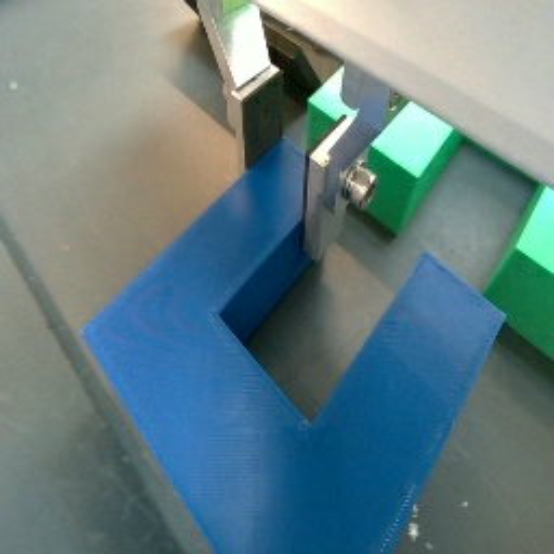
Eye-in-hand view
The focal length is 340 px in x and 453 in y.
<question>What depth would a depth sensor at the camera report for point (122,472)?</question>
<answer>113mm from the camera.</answer>
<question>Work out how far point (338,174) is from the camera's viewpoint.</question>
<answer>It's 122mm away.</answer>
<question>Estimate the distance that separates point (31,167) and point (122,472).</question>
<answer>Around 154mm.</answer>
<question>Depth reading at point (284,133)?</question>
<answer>Roughly 200mm from the viewpoint.</answer>
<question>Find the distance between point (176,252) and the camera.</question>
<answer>Roughly 129mm.</answer>
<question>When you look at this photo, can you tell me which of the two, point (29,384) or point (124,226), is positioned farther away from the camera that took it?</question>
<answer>Point (124,226) is the more distant one.</answer>
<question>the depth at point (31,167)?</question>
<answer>Somewhere near 193mm.</answer>
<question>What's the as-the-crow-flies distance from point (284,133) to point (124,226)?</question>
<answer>Estimated: 98mm.</answer>
